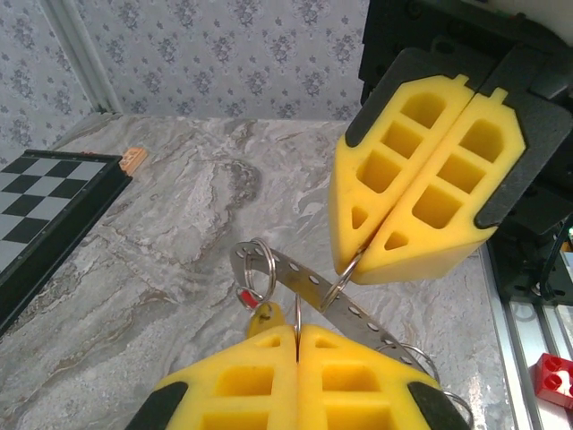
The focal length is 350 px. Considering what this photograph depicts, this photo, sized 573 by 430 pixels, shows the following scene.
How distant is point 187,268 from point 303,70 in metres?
0.44

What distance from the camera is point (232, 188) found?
20.34 inches

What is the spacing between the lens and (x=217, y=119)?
669 millimetres

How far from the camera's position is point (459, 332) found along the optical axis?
13.15 inches

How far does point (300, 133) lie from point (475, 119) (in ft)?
1.73

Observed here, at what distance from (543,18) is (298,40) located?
58.0cm

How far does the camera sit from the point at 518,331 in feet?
1.08

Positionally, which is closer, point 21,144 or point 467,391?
point 467,391

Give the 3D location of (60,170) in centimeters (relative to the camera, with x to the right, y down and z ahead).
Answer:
(-34.1, -6.6, 51.4)

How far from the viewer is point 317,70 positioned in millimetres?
656

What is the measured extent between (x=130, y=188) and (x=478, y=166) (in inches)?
20.92

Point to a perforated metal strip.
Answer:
[357,313]

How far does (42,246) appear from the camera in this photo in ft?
1.34

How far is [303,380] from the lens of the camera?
0.06 metres

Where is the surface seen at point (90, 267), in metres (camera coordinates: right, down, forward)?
(-0.246, 0.064, 0.429)

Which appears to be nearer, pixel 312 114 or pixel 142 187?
pixel 142 187

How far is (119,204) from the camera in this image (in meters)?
0.51

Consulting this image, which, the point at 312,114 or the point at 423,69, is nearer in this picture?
the point at 423,69
